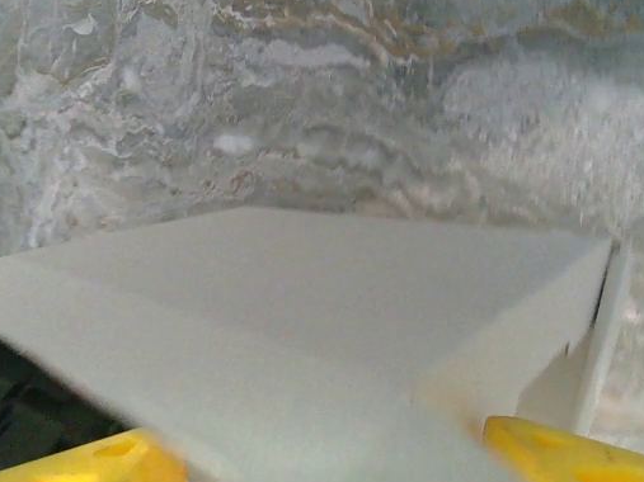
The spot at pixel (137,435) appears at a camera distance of 84 mm.
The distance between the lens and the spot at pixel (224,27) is 304 mm.
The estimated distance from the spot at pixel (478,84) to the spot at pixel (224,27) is 164 mm.
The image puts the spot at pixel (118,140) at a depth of 376 mm.
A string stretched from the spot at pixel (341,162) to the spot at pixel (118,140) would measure 199 mm.
